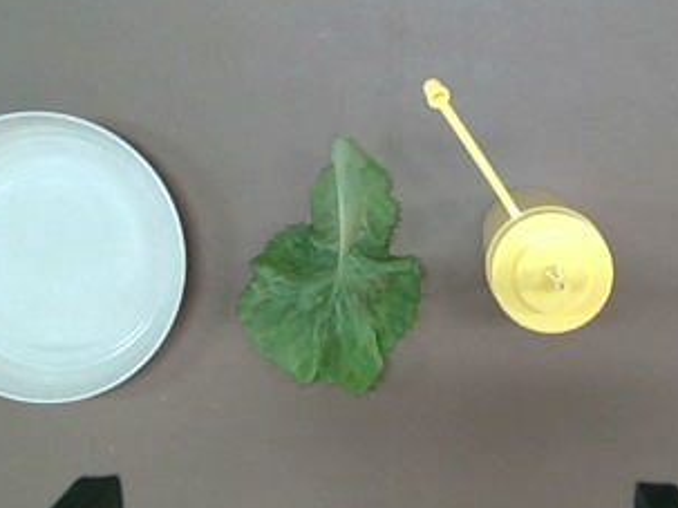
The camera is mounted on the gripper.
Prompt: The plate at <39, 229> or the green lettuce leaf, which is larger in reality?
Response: the plate

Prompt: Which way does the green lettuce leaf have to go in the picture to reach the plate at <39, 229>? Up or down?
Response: up

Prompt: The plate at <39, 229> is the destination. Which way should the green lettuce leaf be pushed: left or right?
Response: left

